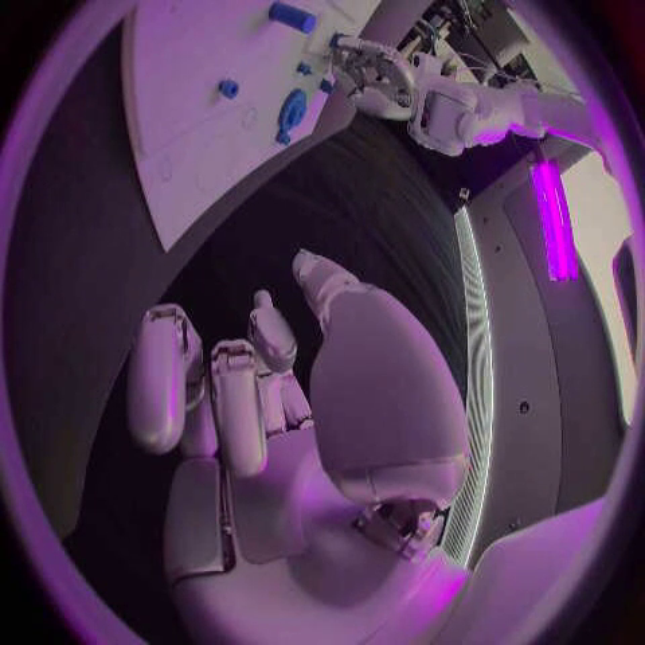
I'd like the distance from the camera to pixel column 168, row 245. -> ~16.5 centimetres
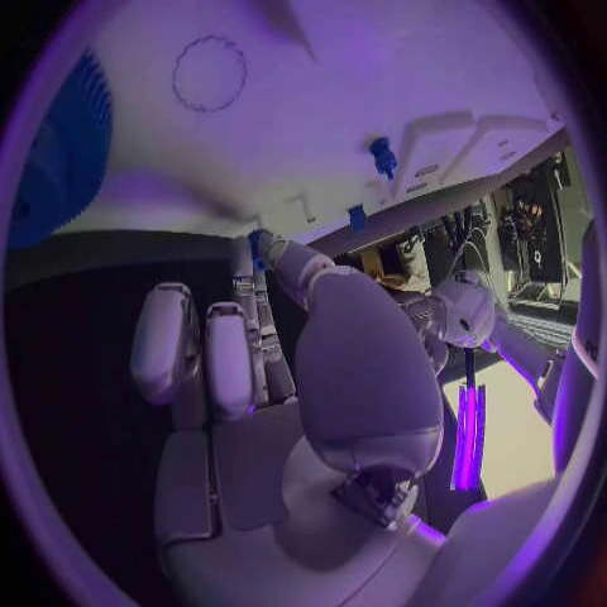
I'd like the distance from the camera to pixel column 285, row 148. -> ~7.5 centimetres
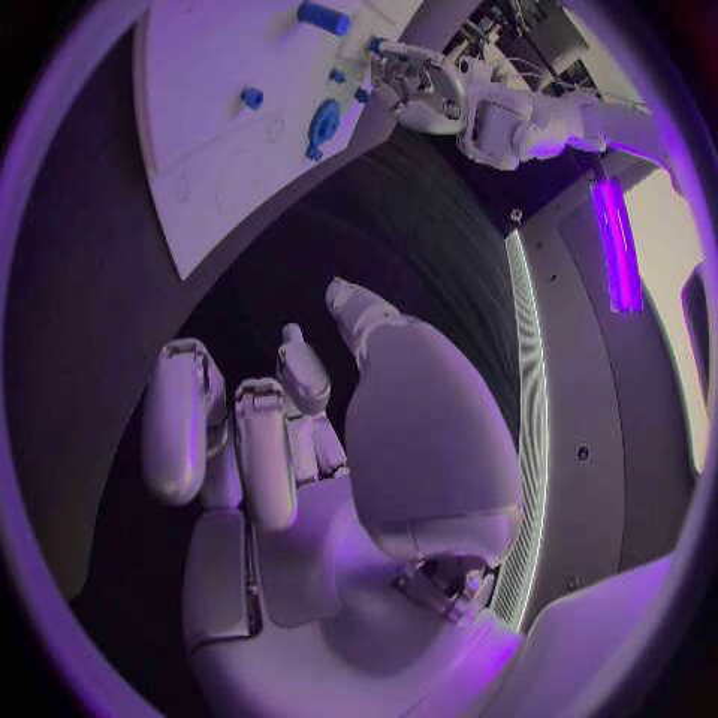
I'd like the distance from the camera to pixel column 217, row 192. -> ~14.2 centimetres
